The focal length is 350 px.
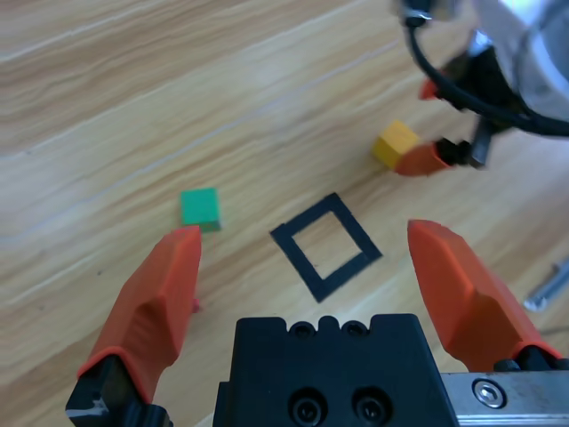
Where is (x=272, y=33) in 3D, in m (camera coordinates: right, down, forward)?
(-0.017, -0.281, 0.534)

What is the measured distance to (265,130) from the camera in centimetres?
47.5

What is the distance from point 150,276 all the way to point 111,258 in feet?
1.123

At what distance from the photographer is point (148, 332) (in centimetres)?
9.0

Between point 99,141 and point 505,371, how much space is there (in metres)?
0.485

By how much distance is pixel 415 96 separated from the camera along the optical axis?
520 millimetres

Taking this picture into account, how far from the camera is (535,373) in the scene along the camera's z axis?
7.2 centimetres

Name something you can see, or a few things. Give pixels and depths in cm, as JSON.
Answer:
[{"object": "rectangle", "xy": [325, 245], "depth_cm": 42.9}, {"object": "green cube", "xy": [200, 207], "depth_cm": 38.7}]

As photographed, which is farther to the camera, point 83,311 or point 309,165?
point 309,165

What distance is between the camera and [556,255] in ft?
1.490

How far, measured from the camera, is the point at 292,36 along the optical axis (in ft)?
1.760

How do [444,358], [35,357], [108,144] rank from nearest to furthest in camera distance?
[35,357], [444,358], [108,144]

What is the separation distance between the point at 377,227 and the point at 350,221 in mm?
35

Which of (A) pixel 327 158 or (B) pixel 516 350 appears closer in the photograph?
(B) pixel 516 350

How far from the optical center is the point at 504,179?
48.6 cm

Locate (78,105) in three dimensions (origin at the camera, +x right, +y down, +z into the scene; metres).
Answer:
(-0.272, -0.147, 0.461)

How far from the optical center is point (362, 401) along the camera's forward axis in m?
0.065

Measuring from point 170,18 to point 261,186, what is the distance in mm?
309
